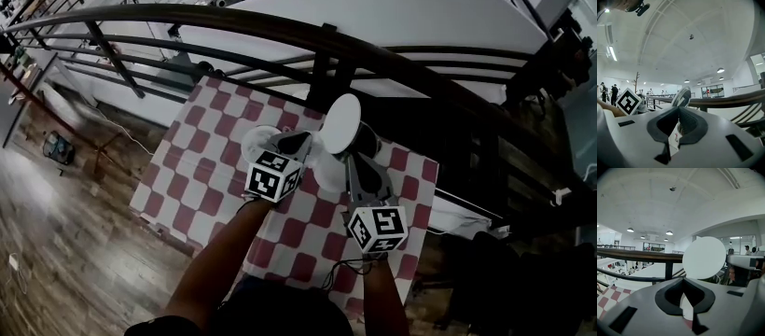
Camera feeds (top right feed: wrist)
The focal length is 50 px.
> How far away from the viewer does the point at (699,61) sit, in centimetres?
Approximately 352.2 cm.
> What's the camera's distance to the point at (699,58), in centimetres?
Maybe 328.3 cm.
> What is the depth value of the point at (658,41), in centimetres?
Roughly 191.9 cm.
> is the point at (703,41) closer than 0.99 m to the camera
No
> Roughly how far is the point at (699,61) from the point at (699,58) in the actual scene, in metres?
The distance is about 0.269 m.
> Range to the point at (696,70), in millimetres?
Roughly 4648 mm.
